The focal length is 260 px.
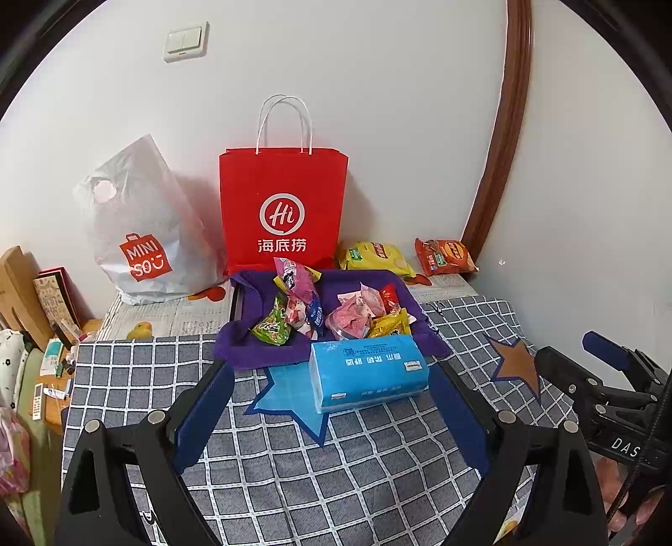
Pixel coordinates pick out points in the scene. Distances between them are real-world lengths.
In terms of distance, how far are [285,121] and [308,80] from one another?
10.2 centimetres

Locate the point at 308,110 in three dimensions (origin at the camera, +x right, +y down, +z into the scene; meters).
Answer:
(-0.043, -0.363, 0.424)

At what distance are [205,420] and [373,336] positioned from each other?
1.165 ft

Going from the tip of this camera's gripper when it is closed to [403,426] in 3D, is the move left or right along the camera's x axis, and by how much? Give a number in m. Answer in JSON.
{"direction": "right", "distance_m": 0.101}

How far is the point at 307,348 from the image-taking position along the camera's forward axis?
0.368m

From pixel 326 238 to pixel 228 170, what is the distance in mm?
231

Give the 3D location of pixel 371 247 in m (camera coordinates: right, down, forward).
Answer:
(0.101, -0.109, 0.622)

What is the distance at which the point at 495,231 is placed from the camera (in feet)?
2.099

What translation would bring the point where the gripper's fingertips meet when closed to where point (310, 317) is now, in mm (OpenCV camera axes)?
(-32, 6, 277)

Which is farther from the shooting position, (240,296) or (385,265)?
(385,265)

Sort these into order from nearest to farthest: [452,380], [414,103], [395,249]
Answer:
1. [452,380]
2. [414,103]
3. [395,249]

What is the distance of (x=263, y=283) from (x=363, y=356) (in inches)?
10.62

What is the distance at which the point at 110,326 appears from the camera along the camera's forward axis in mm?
368

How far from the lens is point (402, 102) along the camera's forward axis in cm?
44.4

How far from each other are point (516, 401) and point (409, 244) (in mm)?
507

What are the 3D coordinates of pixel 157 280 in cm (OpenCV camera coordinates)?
(-32.8, -2.2, 41.2)

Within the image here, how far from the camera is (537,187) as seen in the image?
461 mm

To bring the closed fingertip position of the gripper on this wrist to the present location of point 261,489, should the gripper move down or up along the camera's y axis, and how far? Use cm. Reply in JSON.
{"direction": "down", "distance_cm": 18.7}

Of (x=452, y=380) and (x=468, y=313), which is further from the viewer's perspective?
(x=468, y=313)

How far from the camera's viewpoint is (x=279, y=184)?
42.0cm

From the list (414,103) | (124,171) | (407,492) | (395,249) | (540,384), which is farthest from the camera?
(395,249)

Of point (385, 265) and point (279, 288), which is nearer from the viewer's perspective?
point (279, 288)

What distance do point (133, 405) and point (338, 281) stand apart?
0.454 meters

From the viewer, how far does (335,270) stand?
54.4 centimetres

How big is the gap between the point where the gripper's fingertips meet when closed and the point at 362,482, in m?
0.220

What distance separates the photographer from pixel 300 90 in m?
0.391

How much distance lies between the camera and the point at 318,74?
37.5cm
